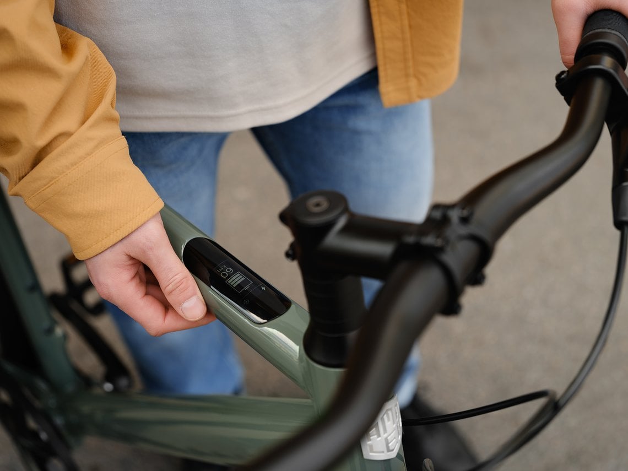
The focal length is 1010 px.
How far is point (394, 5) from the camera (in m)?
1.020
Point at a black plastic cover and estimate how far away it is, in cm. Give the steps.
Pixel: (234, 280)
Edges: (185, 245), (281, 314)
Span in the image = √((281 − 185)² + (314 − 245)²) = 118 px
Real span ≈ 10.7 cm
Distance from the camera = focal length × real span / span in the image = 1010 × 10.7 / 118 = 91.6 cm
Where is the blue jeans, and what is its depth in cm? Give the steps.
Pixel: (305, 163)
Edges: (131, 349), (428, 103)
Span in the image = √((428 − 131)² + (349 − 103)²) = 386 px
Real span ≈ 45.2 cm
Distance from the camera = focal length × real span / span in the image = 1010 × 45.2 / 386 = 118.3 cm
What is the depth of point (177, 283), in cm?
89.3
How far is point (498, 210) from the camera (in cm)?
69.1
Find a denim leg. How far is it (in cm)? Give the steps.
Pixel: (361, 163)
Edges: (333, 95), (413, 391)
Span in the image = √((413 − 333)² + (391 − 95)²) = 307 px
Real span ≈ 36.0 cm
Distance from the camera = focal length × real span / span in the image = 1010 × 36.0 / 307 = 118.4 cm
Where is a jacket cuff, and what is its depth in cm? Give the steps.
Pixel: (95, 200)
Edges: (39, 214), (151, 187)
Span in the image = √((151 − 39)² + (214 − 187)²) = 115 px
Real span ≈ 9.8 cm
Distance from the camera = focal length × real span / span in the image = 1010 × 9.8 / 115 = 86.1 cm
